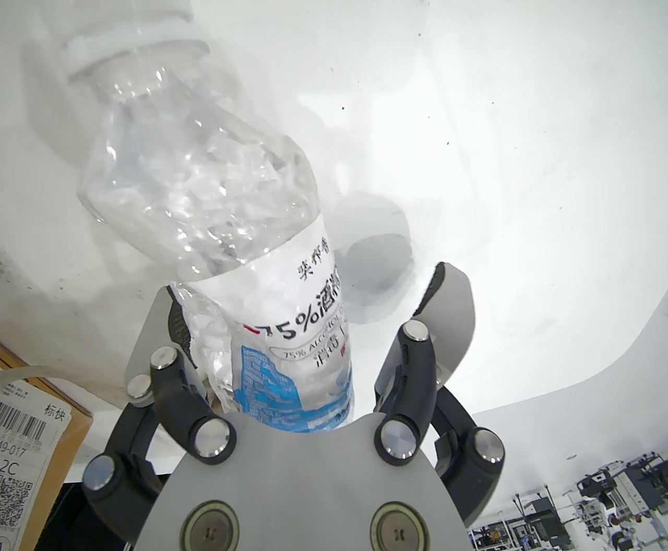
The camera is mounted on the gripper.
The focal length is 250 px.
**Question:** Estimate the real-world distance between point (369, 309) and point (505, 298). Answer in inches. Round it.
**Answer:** 3 in.

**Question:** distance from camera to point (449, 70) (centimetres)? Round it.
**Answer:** 8 cm.

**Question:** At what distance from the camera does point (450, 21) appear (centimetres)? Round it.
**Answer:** 7 cm.

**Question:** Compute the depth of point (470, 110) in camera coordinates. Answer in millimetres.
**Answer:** 90 mm.

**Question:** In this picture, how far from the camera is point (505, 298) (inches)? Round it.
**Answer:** 6 in.

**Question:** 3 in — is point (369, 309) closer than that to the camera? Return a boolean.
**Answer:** False

